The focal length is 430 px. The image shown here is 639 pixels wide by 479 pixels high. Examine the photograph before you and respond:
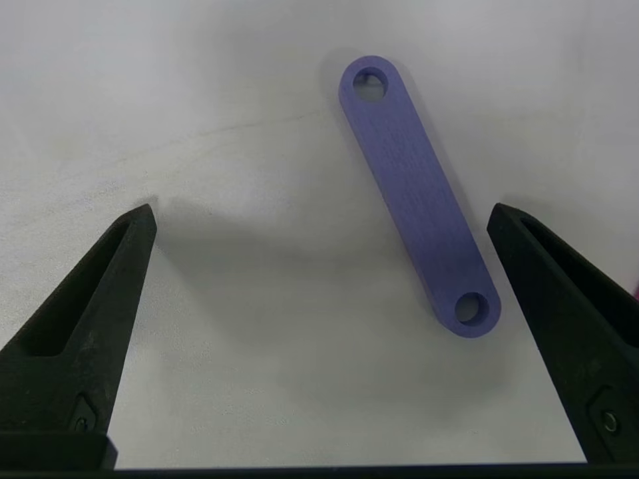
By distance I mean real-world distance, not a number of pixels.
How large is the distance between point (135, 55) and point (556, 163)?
135 millimetres

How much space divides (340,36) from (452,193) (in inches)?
2.33

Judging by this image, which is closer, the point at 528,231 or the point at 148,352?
the point at 528,231

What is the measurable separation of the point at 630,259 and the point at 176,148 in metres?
0.147

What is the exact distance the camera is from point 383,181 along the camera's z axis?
0.127 metres

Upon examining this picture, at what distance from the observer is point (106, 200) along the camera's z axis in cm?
12.7

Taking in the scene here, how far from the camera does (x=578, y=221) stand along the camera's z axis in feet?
0.458

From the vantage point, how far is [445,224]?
5.03 inches

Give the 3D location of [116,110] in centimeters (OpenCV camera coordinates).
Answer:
(-6.2, -3.9, 12.7)

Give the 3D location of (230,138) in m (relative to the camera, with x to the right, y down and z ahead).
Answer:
(-0.027, -0.031, 0.130)

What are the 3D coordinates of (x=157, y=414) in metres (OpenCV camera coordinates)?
(-0.050, 0.054, 0.129)

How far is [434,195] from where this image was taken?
12.7 centimetres

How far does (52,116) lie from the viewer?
0.125 metres

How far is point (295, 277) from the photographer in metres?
0.132

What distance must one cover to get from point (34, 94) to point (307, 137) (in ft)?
0.277

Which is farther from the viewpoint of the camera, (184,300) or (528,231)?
(184,300)

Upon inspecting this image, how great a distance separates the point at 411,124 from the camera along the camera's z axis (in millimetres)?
127

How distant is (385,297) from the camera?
0.441ft

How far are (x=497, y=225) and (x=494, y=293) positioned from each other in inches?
0.82

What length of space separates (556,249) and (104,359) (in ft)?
0.329

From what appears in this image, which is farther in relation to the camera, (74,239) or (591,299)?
(74,239)
